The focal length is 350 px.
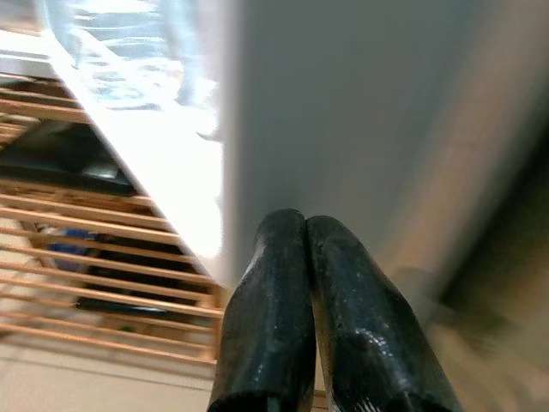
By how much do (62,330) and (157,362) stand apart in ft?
0.839

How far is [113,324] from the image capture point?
2.931ft

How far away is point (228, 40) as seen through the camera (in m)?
0.073

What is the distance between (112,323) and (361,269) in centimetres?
98.3

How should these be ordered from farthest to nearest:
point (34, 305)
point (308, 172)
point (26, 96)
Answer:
1. point (34, 305)
2. point (26, 96)
3. point (308, 172)

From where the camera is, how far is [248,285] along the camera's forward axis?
6.5 cm

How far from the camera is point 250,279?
0.066 m

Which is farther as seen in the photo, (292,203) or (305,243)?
(292,203)

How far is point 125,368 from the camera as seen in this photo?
0.835 meters

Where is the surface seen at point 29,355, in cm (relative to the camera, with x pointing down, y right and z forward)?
(38.1, -59.5, 84.4)

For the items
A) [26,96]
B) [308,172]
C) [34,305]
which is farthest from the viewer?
[34,305]

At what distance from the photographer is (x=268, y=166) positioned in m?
0.092

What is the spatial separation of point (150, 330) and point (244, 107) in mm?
933

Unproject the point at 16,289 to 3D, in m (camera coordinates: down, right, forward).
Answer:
(0.232, -0.663, 0.892)

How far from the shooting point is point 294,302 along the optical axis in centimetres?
6.1

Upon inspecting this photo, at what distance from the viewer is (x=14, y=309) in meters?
0.867

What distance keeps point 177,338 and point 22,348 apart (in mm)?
381

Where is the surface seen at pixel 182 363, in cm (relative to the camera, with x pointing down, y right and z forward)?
(40.7, -22.6, 85.8)

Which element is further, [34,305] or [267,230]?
[34,305]

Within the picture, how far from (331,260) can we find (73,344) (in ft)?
3.338

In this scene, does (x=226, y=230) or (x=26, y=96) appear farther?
(x=26, y=96)

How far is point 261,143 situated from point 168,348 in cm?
89.3

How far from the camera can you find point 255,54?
0.243 feet
